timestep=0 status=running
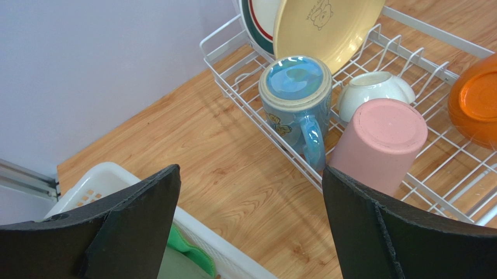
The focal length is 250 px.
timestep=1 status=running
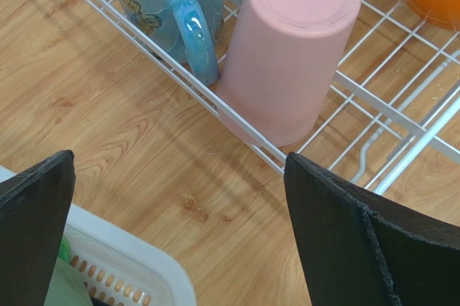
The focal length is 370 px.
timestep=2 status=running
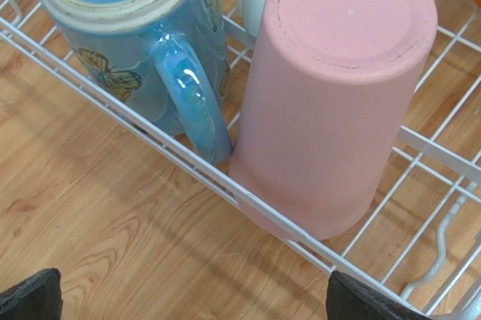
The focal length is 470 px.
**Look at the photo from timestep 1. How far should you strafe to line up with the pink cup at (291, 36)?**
59 mm right

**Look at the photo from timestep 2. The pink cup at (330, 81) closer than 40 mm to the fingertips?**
No

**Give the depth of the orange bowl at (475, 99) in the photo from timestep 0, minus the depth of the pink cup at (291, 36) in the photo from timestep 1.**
79 mm

